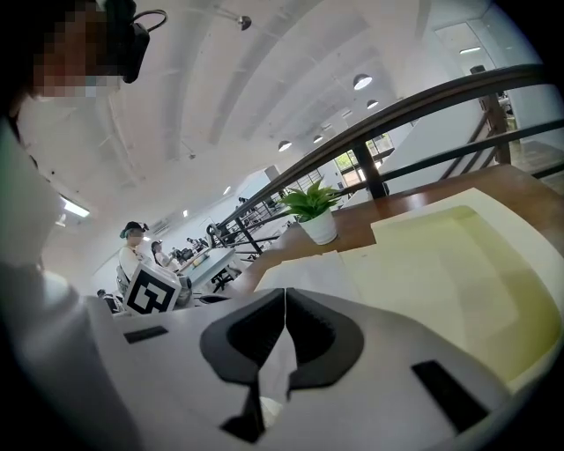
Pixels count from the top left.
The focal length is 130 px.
From where this photo was taken, how far away is the point at (276,271)? Give it in cm. Roughly is fine. Use a full sentence.

In camera coordinates, the point at (276,271) has a depth of 40 cm.

is the point at (183,186) more distant from the lens than the white sheet located at (313,273)

yes

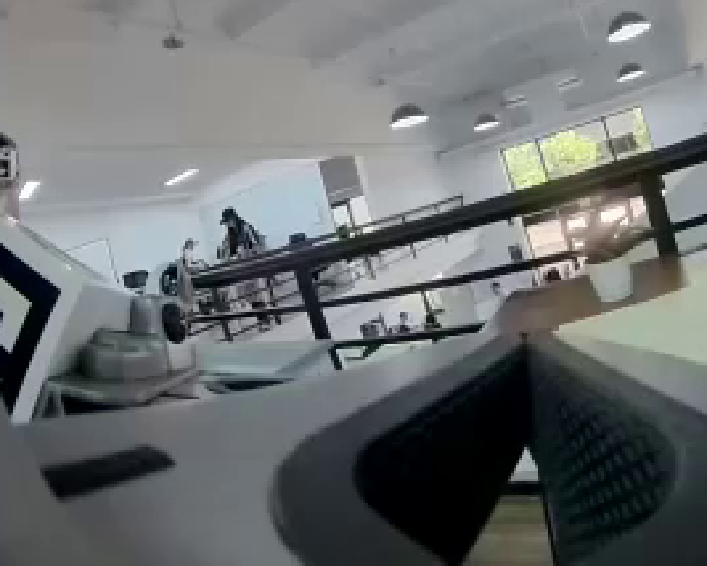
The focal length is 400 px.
From where this photo was taken, how far away is the sheet located at (687,318)? Give it in cm. Roughly is fine. Use a full sentence.

In camera coordinates, the sheet located at (687,318) has a depth of 54 cm.

is the point at (403,19) more distant from the lens than the point at (665,347)

yes

